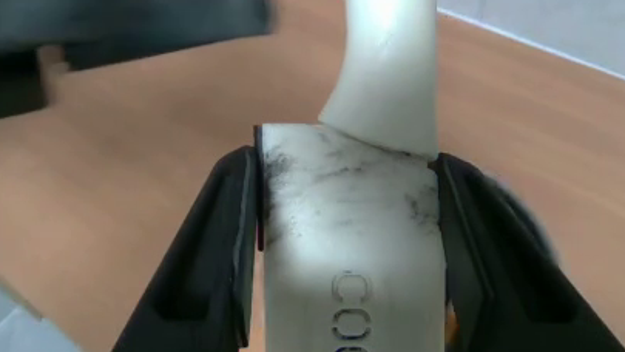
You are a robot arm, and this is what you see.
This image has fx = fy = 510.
Depth reading at pixel column 590, row 240 in meters? A rough figure will do.
0.49
Can you tell how far the white spatula located at column 381, row 22 is from the camera in meters? A rough figure will do.
0.12
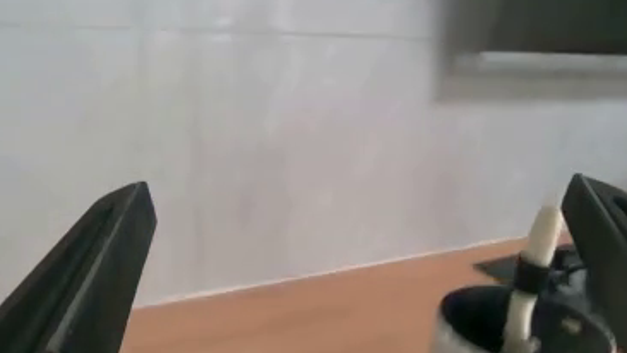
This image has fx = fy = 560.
Depth reading at the handle located at column 537, row 259 in meters? A rough figure will do.
0.42
Can you tell how far pixel column 62, row 187 is from the camera in meters? A rough figure will do.
0.74
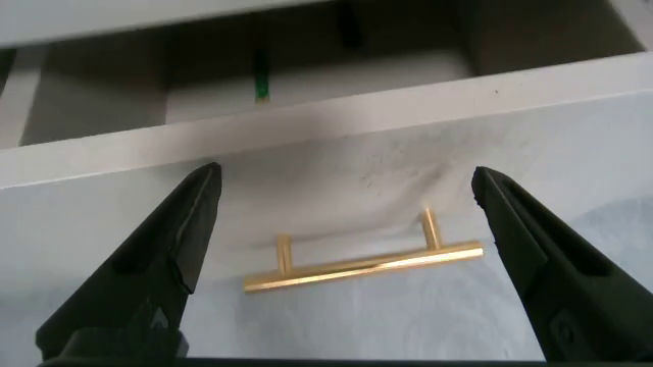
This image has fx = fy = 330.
Depth reading at pixel column 616, row 243 in meters? A rough figure will do.
0.64
Can you tell how far pixel column 649, row 215 is from the camera in meters? A rough figure will do.
0.66
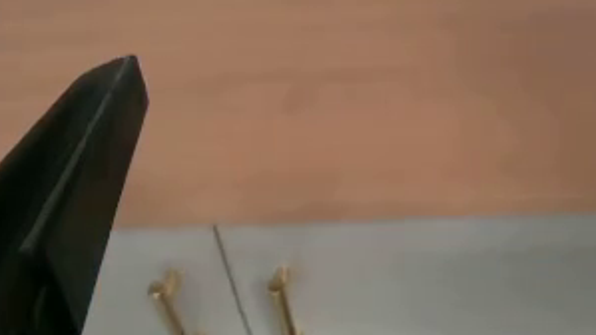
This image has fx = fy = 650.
Depth reading at pixel column 42, row 32 in meters? A rough figure will do.
0.53
Can you tell how far the cabinet doors located at column 501, row 318 is from the camera in meters? A rough figure will do.
0.52
